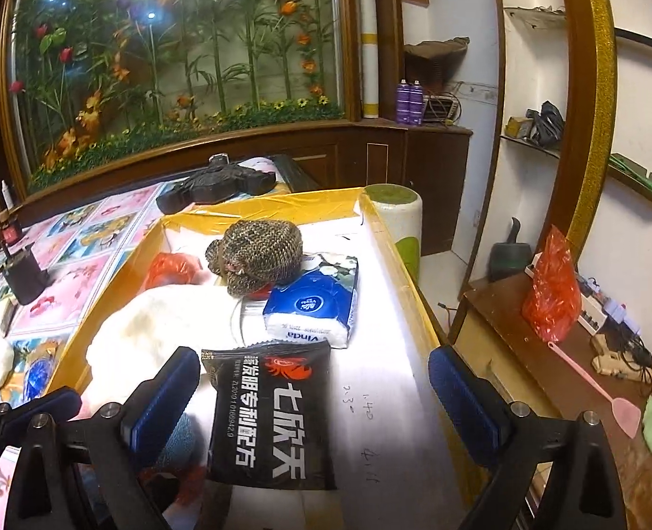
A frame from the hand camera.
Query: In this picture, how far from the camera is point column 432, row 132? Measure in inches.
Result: 46.4
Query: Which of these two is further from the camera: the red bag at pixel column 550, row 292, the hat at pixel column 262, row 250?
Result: red bag
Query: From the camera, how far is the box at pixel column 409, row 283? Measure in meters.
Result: 0.165
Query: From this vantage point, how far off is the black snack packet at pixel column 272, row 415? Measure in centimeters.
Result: 10.7
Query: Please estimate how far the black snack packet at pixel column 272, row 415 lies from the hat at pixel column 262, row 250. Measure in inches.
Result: 3.9
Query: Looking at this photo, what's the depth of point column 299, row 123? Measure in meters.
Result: 1.192
